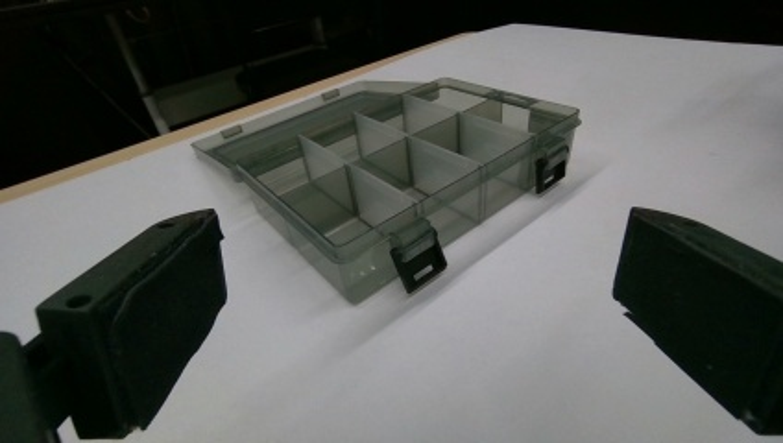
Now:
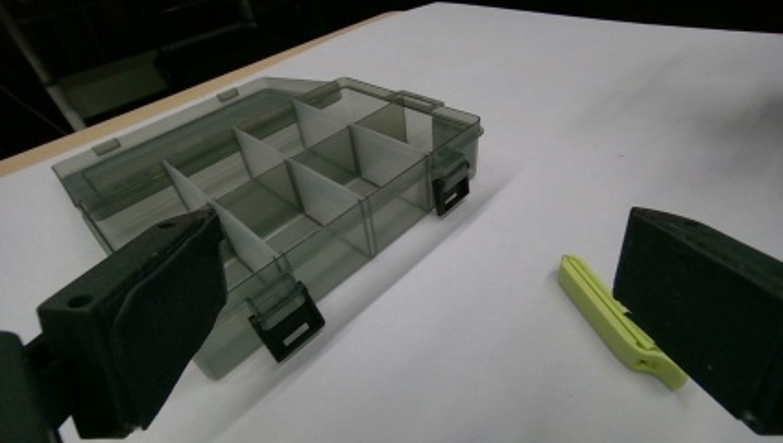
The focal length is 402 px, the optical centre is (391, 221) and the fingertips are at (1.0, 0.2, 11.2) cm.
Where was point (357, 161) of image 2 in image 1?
[460, 145]
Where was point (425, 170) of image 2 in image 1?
[530, 150]
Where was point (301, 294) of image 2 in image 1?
[432, 236]
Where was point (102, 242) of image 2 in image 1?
[263, 190]
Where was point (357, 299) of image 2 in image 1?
[469, 254]
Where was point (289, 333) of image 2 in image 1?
[418, 270]
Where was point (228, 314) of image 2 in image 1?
[367, 249]
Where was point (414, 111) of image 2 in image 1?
[512, 106]
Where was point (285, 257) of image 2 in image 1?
[421, 204]
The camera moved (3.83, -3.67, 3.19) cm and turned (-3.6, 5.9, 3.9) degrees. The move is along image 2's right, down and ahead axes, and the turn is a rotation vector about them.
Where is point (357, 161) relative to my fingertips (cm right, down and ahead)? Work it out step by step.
In image 1: (460, 145)
Lens distortion: small
With the camera's turn undone = (460, 145) rotated by (3.6, -5.9, -3.9) degrees = (412, 116)
Shift in x = 412 - 357 = 55 px
Pixels from centre = 412 - 391 = 21 px
Depth = (focal length × move right - pixels from centre × move ahead) / shift = (402 × 3.83 - 21 × 3.19) / 55 = (1539.66 - 66.99) / 55 = 1472.67 / 55 = 26.8 cm
Right of the camera = (x - centre x) × depth / focal length = (357 - 391) × 26.8 / 402 = -2.3 cm
Down from the camera = (y - centre y) × depth / focal length = (161 - 221) × 26.8 / 402 = -4.0 cm
From the fingertips = (right, down, depth) - fingertips = (-2.3, -4.0, 26.8) - (1.0, 0.2, 11.2) = (-3.3, -4.2, 15.6) cm
Would closing now pinch that exact spot? no
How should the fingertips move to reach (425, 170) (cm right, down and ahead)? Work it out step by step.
In image 1: (530, 150)
Lens distortion: small
With the camera's turn undone = (530, 150) rotated by (3.6, -5.9, -3.9) degrees = (481, 118)
Shift in x = 481 - 425 = 56 px
Pixels from centre = 481 - 391 = 90 px
Depth = (focal length × move right - pixels from centre × move ahead) / shift = (402 × 3.83 - 90 × 3.19) / 56 = (1539.66 - 287.1) / 56 = 1252.56 / 56 = 22.4 cm
Right of the camera = (x - centre x) × depth / focal length = (425 - 391) × 22.4 / 402 = 1.9 cm
Down from the camera = (y - centre y) × depth / focal length = (170 - 221) × 22.4 / 402 = -2.8 cm
From the fingertips = (right, down, depth) - fingertips = (1.9, -2.8, 22.4) - (1.0, 0.2, 11.2) = (0.9, -3.0, 11.2) cm
Would closing now pinch that exact spot? no
